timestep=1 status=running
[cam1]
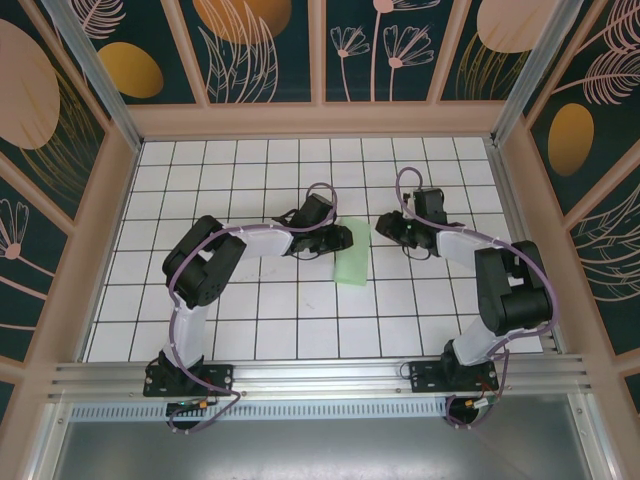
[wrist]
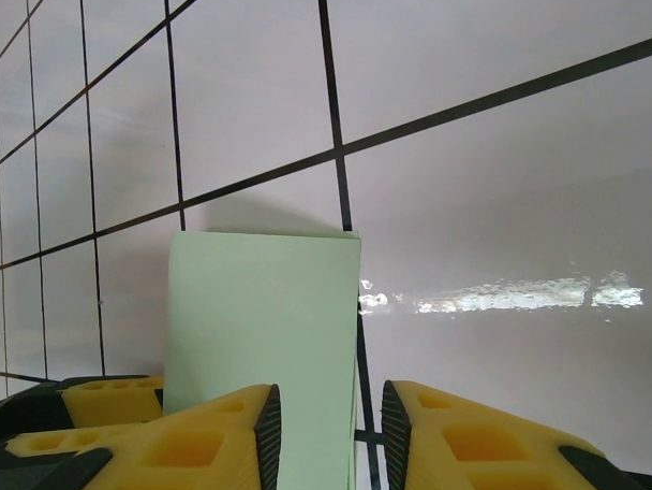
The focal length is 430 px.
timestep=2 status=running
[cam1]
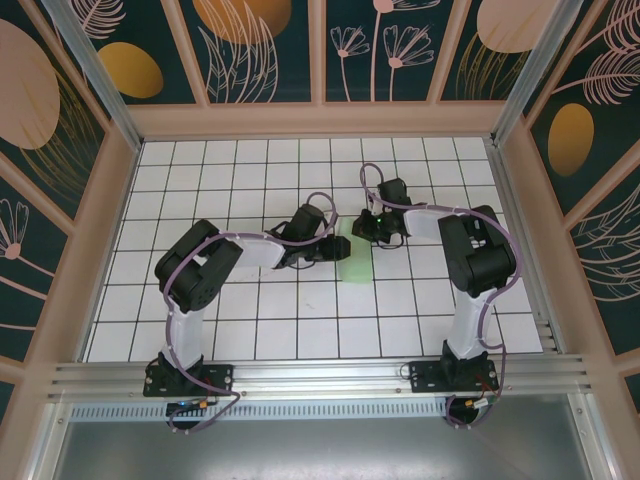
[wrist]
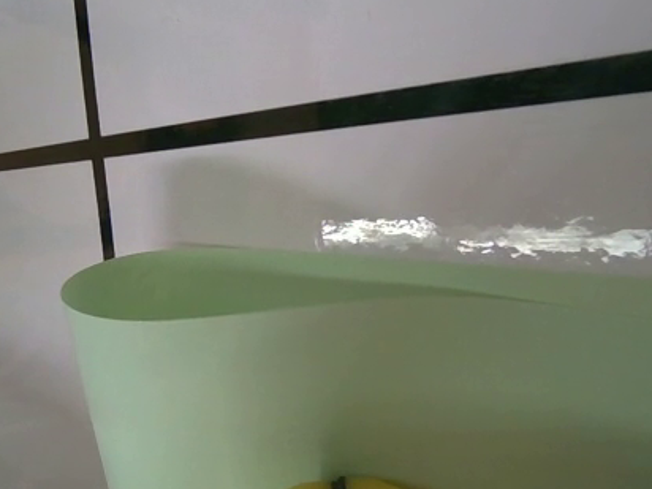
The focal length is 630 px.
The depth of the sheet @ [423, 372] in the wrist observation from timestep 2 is 3 inches.
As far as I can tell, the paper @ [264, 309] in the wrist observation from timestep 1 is 6 inches from the camera.
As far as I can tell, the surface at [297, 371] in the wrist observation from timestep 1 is 6 inches from the camera.
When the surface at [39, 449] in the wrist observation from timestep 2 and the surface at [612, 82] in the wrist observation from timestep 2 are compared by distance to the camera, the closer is the surface at [612, 82] in the wrist observation from timestep 2.
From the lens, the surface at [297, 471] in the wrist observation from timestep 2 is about 4 inches away.
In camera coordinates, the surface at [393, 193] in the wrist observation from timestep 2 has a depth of 3 inches.
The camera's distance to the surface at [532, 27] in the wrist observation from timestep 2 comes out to 3 inches.
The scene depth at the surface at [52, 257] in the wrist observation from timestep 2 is 5 inches.
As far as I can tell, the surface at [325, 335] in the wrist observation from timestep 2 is 3 inches from the camera.
